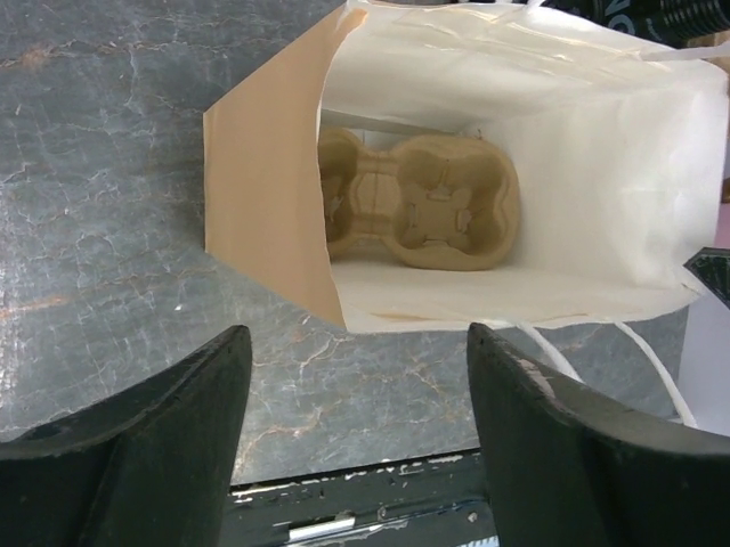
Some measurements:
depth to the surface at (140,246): 14.9 inches.
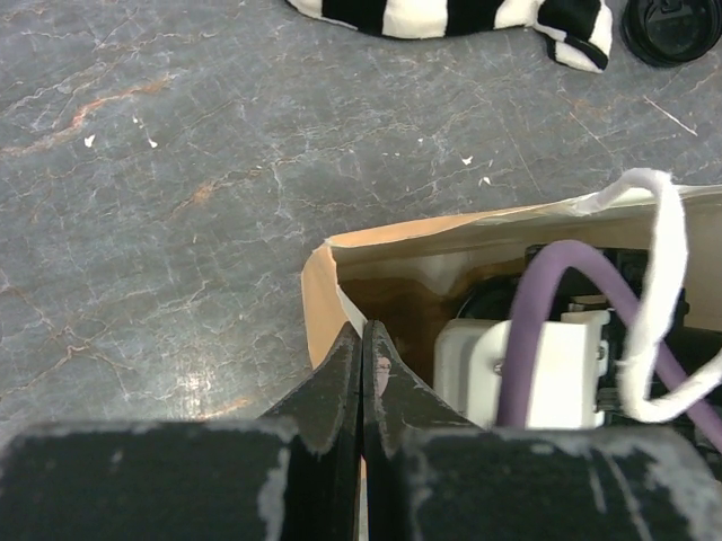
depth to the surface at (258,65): 16.6 inches.
